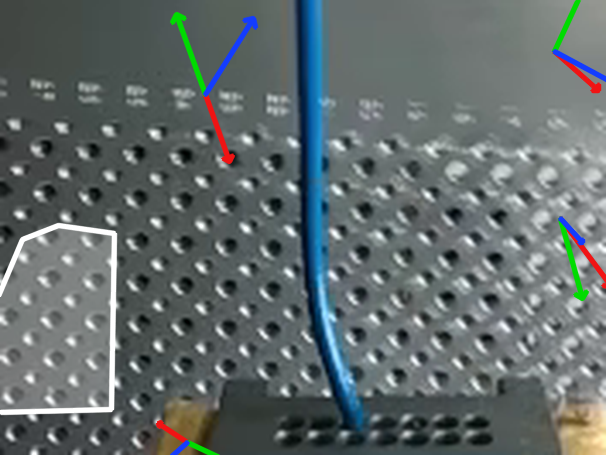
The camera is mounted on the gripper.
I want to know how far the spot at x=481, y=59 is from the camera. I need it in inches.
16.8 inches

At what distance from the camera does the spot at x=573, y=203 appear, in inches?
17.5 inches

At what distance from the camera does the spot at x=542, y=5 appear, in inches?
16.5 inches

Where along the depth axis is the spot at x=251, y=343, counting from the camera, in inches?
18.7 inches

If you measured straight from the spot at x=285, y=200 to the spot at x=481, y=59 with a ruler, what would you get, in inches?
4.0 inches

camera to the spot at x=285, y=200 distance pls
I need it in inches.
17.7 inches

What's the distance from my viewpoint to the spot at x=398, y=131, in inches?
17.3 inches

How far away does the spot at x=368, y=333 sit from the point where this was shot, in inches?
18.3 inches

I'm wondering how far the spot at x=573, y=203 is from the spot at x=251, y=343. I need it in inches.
6.2 inches

